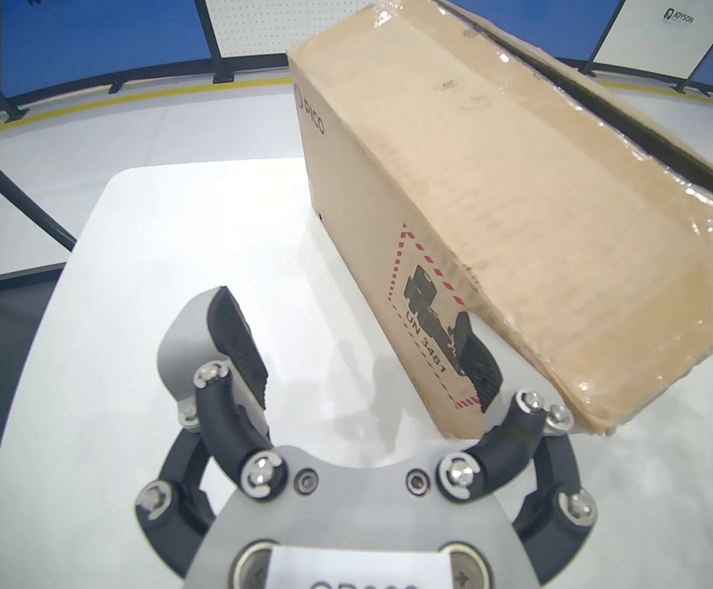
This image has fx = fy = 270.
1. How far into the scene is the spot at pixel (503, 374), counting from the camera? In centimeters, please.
about 9 centimeters
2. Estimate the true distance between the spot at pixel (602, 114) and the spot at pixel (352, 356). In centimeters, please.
about 24 centimeters
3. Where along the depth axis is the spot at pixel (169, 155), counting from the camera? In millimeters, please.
about 1309 millimeters
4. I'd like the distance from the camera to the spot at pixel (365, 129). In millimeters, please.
about 145 millimeters
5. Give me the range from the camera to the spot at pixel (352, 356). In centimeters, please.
about 26 centimeters
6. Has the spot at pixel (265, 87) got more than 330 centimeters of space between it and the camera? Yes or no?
no
